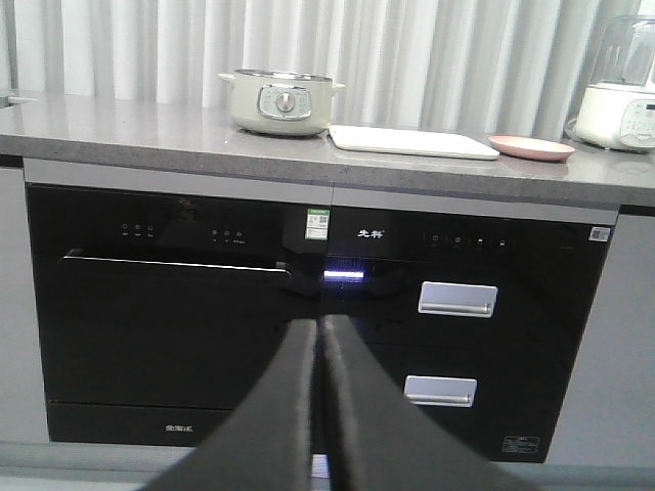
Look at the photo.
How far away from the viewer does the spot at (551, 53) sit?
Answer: Its depth is about 60.8 in.
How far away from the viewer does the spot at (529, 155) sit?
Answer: Its depth is about 45.5 in.
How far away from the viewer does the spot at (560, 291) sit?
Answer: Its depth is about 42.8 in.
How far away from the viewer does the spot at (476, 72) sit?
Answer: Its depth is about 61.0 in.
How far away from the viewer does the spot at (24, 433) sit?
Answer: Its depth is about 45.2 in.
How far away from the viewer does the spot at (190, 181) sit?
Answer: Its depth is about 38.2 in.
